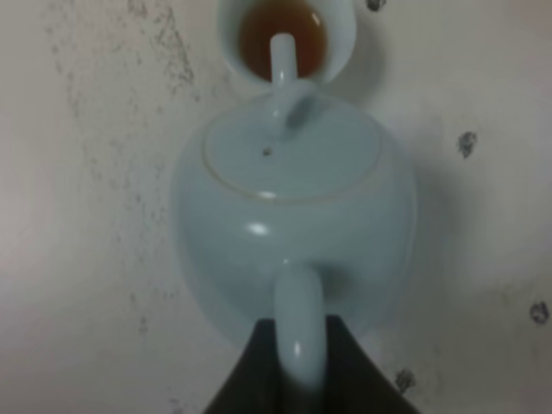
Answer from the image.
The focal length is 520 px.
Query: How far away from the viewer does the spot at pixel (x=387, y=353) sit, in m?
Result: It's roughly 0.242 meters from the lens.
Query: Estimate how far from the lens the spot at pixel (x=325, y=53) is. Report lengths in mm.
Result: The depth is 217 millimeters.
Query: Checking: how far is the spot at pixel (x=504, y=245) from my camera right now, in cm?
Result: The camera is 24.9 centimeters from the spot at pixel (x=504, y=245).
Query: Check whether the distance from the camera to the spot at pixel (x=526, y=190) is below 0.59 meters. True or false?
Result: True
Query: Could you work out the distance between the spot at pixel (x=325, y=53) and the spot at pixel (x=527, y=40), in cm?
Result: Just about 11.1 centimeters.
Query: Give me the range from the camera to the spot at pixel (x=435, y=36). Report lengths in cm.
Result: Looks like 25.3 centimeters.
